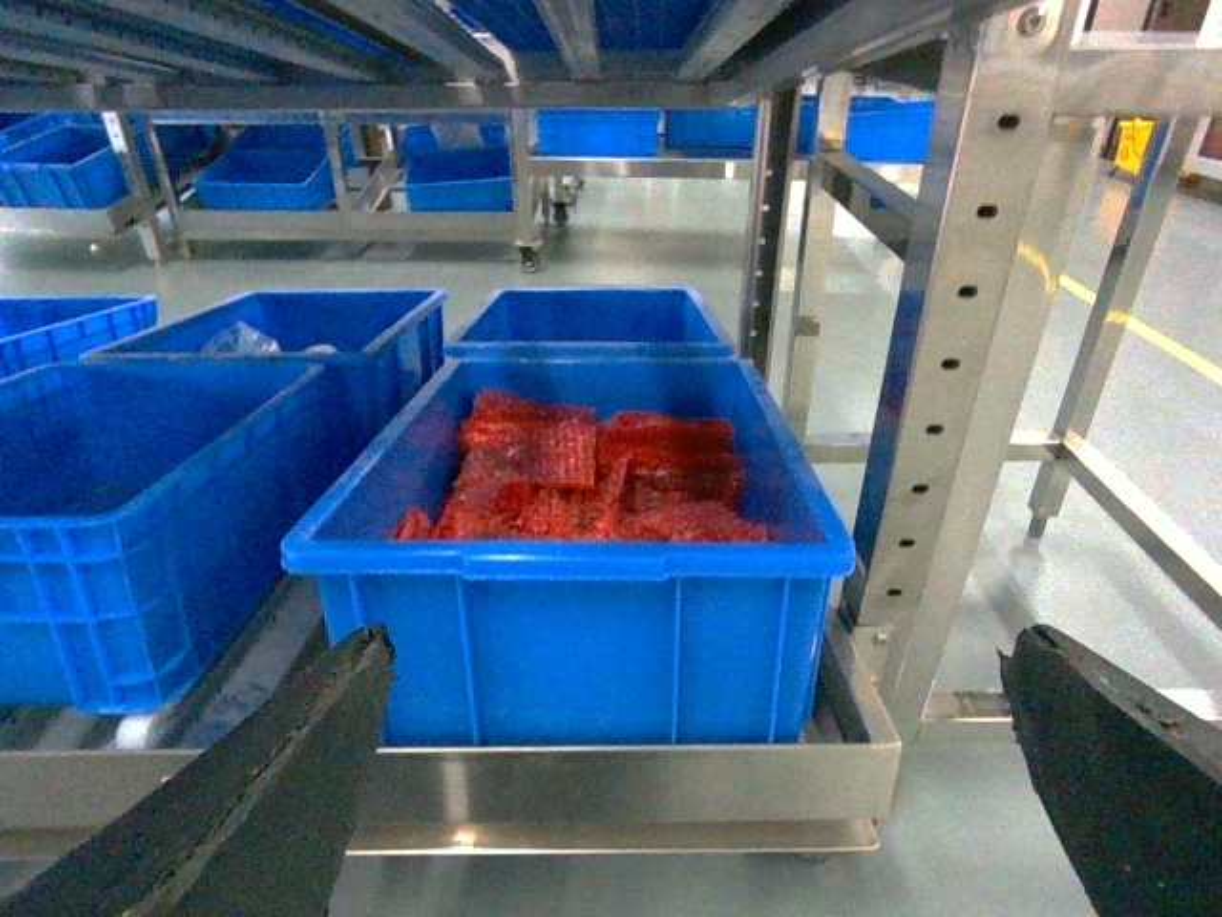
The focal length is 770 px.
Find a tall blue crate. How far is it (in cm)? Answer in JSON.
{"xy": [58, 329], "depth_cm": 109.5}
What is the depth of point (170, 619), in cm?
56.7
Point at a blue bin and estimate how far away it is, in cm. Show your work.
Position in the image: (527, 640)
Edges: (283, 552), (852, 552)
Span in pixels = 852 - 283 = 569 px
Actual span: about 34.0 cm
Distance from the camera = focal length * actual span / span in pixels = 770 * 34.0 / 569 = 46.0 cm
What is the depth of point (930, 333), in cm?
49.3
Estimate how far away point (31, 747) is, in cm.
58.1
